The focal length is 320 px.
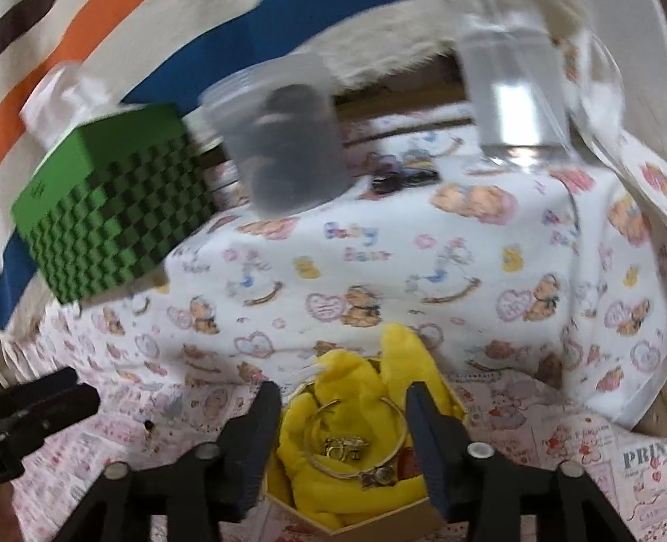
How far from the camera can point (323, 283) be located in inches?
8.54

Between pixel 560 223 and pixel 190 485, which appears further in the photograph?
pixel 560 223

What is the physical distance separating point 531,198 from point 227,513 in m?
0.197

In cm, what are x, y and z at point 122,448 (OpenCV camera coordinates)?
(-22.1, 17.4, 24.1)

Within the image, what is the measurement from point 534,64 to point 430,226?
14.0cm

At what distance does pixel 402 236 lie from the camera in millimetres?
183

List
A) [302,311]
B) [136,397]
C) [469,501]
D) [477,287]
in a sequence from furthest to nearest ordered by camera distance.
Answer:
[136,397] → [302,311] → [477,287] → [469,501]

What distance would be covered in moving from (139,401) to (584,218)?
44.5cm

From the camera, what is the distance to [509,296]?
0.187 m

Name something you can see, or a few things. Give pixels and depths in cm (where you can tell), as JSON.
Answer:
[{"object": "bangle", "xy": [355, 443]}, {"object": "yellow cloth", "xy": [346, 377], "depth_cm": 20.2}]

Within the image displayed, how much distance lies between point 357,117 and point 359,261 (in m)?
0.158

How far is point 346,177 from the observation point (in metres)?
0.228

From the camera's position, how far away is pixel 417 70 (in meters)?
0.301

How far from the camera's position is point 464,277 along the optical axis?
0.604 ft

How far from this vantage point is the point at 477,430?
18.2 centimetres

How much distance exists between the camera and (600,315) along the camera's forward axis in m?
0.176

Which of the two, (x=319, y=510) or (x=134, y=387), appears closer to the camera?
(x=319, y=510)

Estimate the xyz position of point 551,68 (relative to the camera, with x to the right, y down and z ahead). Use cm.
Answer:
(13.8, -13.8, 14.3)
